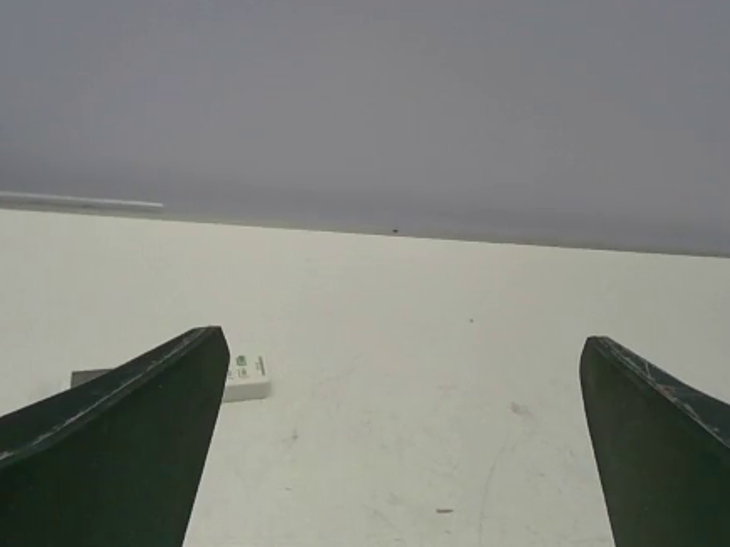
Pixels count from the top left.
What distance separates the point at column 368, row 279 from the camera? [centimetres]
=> 66.9 centimetres
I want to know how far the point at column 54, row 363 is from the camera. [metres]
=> 0.524 metres
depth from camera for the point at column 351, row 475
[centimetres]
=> 47.9 centimetres
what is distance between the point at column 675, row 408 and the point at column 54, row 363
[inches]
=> 20.3 inches
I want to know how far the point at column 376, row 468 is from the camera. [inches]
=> 19.1 inches
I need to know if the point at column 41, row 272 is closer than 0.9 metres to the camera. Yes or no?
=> Yes
